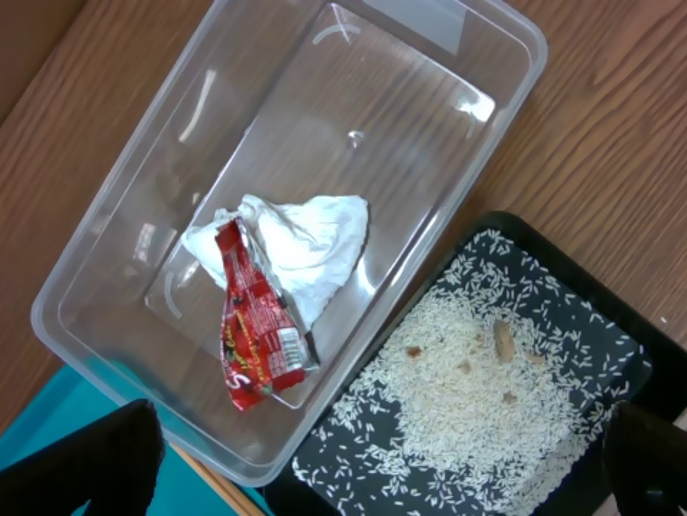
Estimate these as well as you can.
Measured from the camera, the surface at (70, 396) sits behind the crinkled red snack wrapper at (255, 323) by 6.0 cm.
The shallow black tray at (664, 357) lies at a distance from the crinkled red snack wrapper at (255, 323) of about 29.3 cm.
The actual distance between the surface at (155, 384) and the crumpled white tissue at (308, 235) is close to 17.9 cm.
Measured from the camera, the crumpled white tissue at (308, 235) is 34.9 cm away.
Relative to the camera, the shallow black tray at (664, 357) sits at a depth of 30.8 cm.
